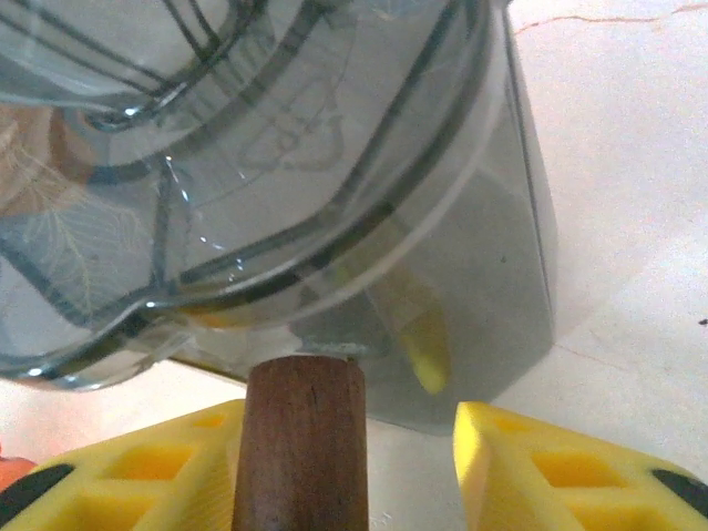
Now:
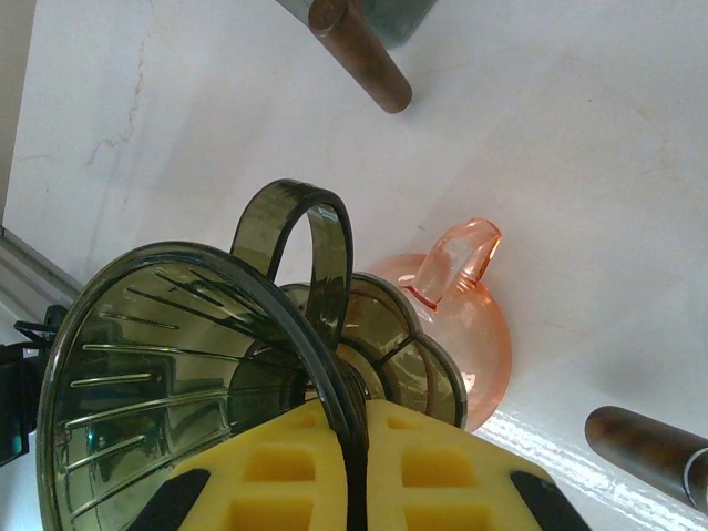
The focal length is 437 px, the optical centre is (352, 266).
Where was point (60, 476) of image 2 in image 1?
out of view
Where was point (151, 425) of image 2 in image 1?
out of view
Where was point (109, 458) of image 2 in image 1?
out of view
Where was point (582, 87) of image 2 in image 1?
out of view
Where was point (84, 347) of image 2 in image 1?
moved
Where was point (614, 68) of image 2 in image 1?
out of view
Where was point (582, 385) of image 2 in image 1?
out of view
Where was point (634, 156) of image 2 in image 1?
out of view
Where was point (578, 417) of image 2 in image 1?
out of view
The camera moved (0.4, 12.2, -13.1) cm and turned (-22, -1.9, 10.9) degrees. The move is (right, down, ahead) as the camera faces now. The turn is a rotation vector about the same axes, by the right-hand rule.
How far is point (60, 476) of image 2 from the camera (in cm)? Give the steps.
Match in image 1: out of view, so can't triangulate
Estimated depth ~ 12.0 cm
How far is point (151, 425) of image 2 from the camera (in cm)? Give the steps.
Match in image 1: out of view, so can't triangulate
Estimated depth ~ 13.1 cm
